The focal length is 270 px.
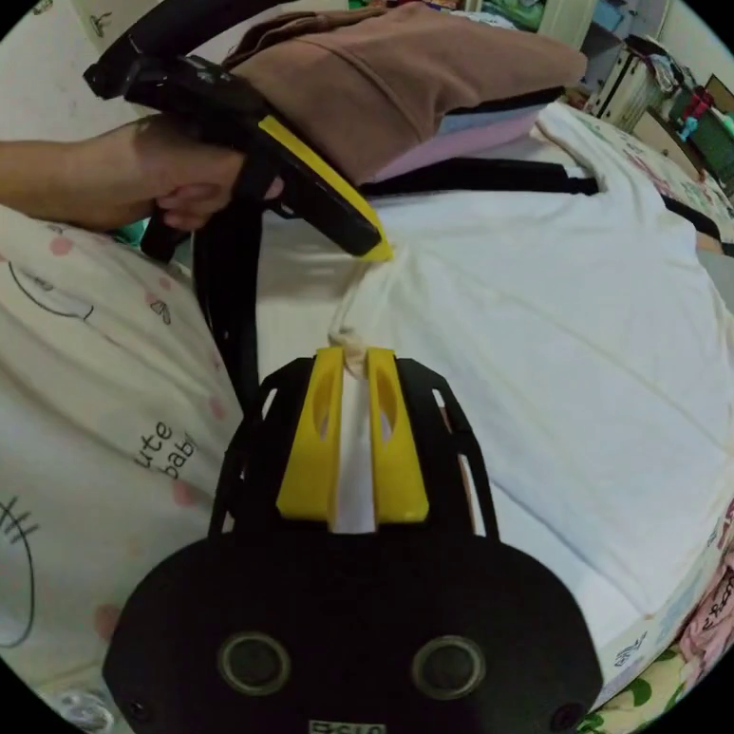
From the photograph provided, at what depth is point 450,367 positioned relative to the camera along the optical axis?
206mm

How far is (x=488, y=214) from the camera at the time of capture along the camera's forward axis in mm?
249

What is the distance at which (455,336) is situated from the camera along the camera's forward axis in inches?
8.24

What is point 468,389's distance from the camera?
7.93 inches

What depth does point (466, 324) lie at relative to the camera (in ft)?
0.697

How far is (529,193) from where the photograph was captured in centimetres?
25.4

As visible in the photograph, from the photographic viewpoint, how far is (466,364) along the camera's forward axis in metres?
0.204
